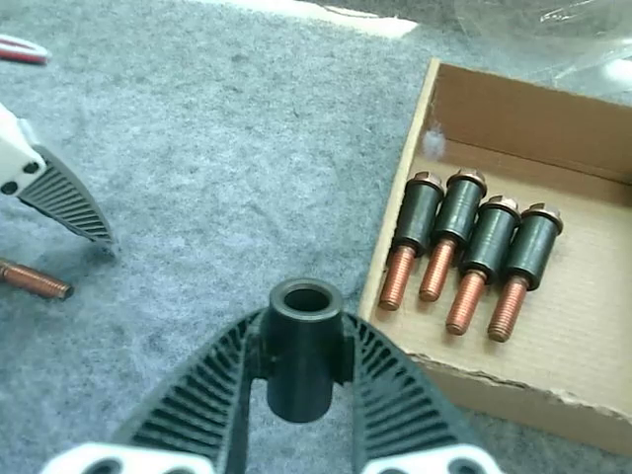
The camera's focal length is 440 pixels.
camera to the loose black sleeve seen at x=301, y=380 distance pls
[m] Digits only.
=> 0.112
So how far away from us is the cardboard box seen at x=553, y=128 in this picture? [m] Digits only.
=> 0.238
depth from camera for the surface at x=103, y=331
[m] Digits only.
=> 0.192
